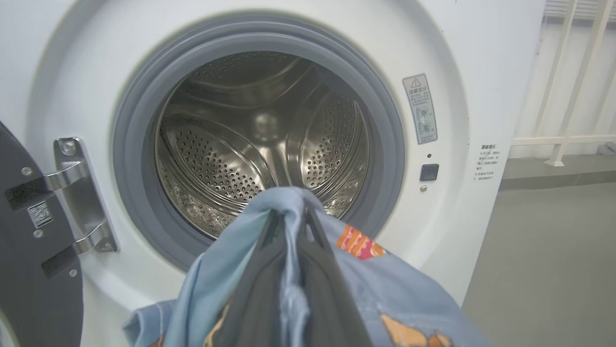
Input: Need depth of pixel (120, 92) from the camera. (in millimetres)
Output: I'd say 231 mm.
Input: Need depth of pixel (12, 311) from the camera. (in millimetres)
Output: I'd say 182 mm.
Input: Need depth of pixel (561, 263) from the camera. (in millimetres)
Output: I'd say 808 mm.
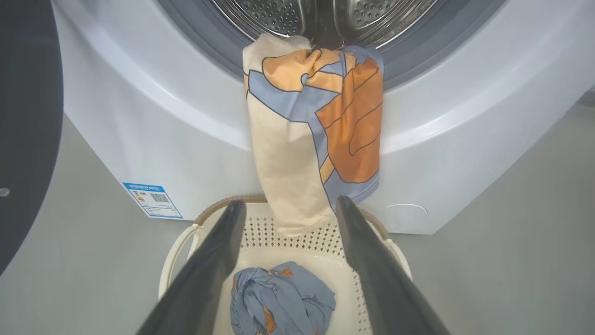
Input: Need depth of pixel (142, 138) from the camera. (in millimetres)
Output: I'd say 286 mm.
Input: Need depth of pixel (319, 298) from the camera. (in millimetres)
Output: I'd say 361 mm.
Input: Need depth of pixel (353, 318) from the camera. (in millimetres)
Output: I'd say 352 mm.
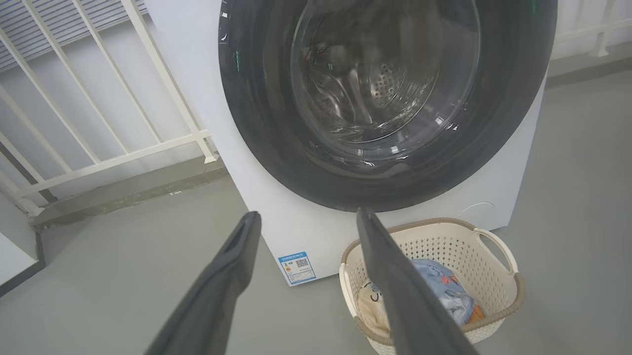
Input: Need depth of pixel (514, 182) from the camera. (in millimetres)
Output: I'd say 518 mm.
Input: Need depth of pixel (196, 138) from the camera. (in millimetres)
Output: I'd say 1078 mm.
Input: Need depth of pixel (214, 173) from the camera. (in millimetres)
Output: I'd say 1122 mm.
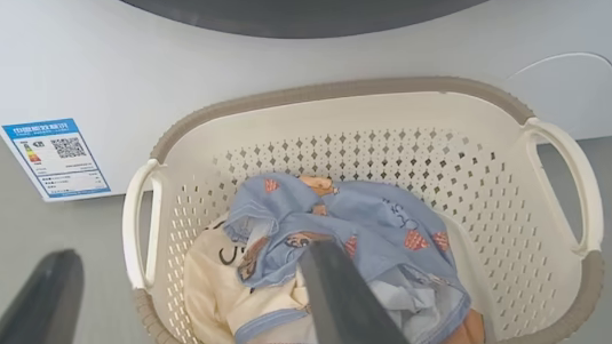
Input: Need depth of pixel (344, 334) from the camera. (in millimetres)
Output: I'd say 87 mm.
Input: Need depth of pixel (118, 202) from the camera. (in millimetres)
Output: I'd say 556 mm.
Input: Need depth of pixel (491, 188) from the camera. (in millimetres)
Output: I'd say 462 mm.
